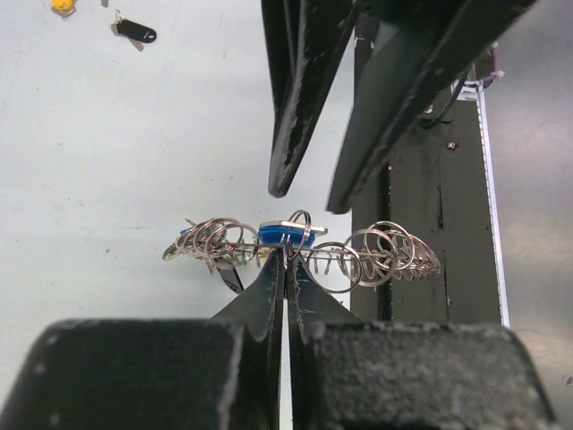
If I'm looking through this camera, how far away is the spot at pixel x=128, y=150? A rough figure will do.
38 centimetres
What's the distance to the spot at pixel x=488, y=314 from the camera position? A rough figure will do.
36 centimetres
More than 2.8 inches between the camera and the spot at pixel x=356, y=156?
Yes
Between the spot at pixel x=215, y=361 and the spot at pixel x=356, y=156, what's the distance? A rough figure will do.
9 centimetres
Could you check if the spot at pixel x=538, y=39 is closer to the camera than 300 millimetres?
No
